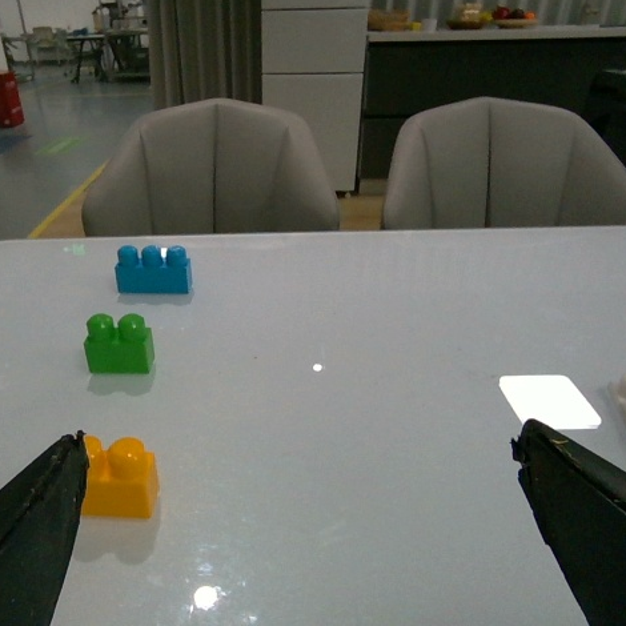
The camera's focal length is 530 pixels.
Input: What's your best estimate of how long the block @ <149, 273> is?
Output: Looks like 9.9 cm.
Input: Would you mind estimating how wide the block @ <149, 273> is?
Output: 6.0 cm or so.
Input: In this picture, how far from the camera is the block @ <149, 273>?
Output: Its depth is about 69.2 cm.
